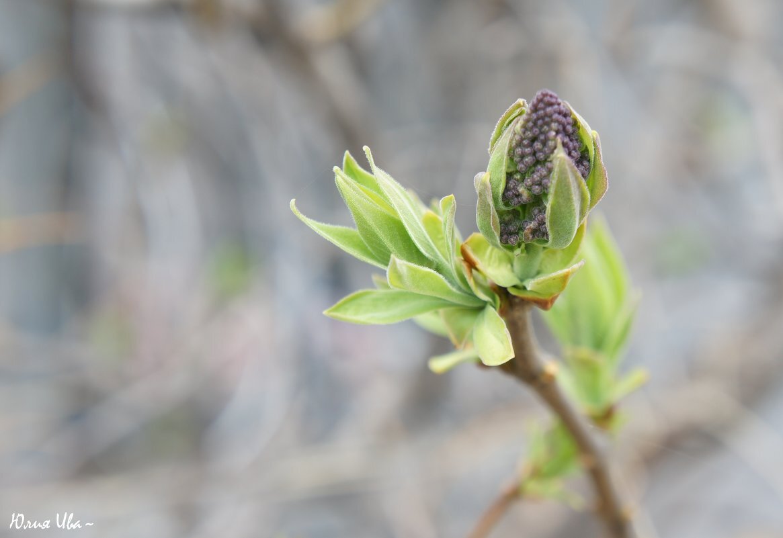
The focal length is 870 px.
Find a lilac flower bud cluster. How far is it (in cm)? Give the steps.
Pixel: (538, 165)
Edge pixels: (516, 243), (556, 96)
Size in the image = √((556 − 516)² + (243 − 96)²) = 152 px
Actual size ≈ 1.8 cm
Depth = focal length × actual size / size in the image = 870 × 1.8 / 152 = 10.3 cm
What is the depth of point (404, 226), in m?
0.113
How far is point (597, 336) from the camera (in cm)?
15.2
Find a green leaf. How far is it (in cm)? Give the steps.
Pixel: (383, 306)
Edge pixels: (323, 313), (449, 301)
Size in the image = √((449 − 323)² + (313 − 301)²) = 127 px
Actual size ≈ 1.7 cm
Depth = focal length × actual size / size in the image = 870 × 1.7 / 127 = 11.6 cm
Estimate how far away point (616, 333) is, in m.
0.148
